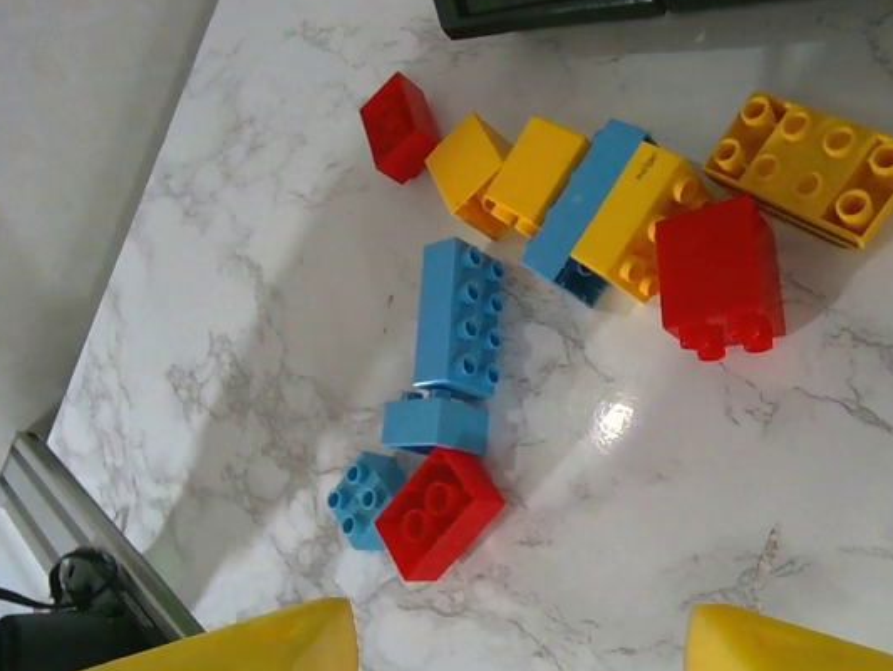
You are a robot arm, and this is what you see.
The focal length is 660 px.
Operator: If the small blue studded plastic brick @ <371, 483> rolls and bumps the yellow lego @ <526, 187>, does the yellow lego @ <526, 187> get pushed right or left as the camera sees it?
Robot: right
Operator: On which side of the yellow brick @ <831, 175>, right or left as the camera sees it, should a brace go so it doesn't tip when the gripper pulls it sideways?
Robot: left
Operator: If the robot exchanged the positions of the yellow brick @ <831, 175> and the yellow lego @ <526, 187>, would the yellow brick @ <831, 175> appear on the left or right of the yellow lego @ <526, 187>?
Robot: left
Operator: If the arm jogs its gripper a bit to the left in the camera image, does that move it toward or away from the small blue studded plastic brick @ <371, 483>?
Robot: toward
